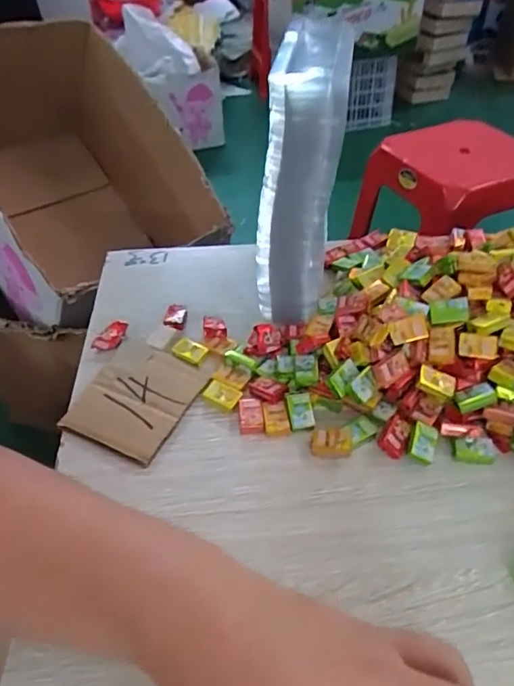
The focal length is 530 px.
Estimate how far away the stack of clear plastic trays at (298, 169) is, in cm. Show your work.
Endpoints: (315, 18), (285, 323)
Real size: about 24.0 cm
Size in pixels = sqrt((315 - 285)^2 + (323 - 18)^2) = 306 px
Distance = focal length * real size / size in pixels = 530 * 24.0 / 306 = 41.6 cm
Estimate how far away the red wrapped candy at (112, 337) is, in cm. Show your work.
Endpoints: (97, 350), (127, 322)
Real size: about 3.4 cm
Size in pixels = sqrt((127 - 97)^2 + (350 - 322)^2) = 41 px
Distance = focal length * real size / size in pixels = 530 * 3.4 / 41 = 44.0 cm
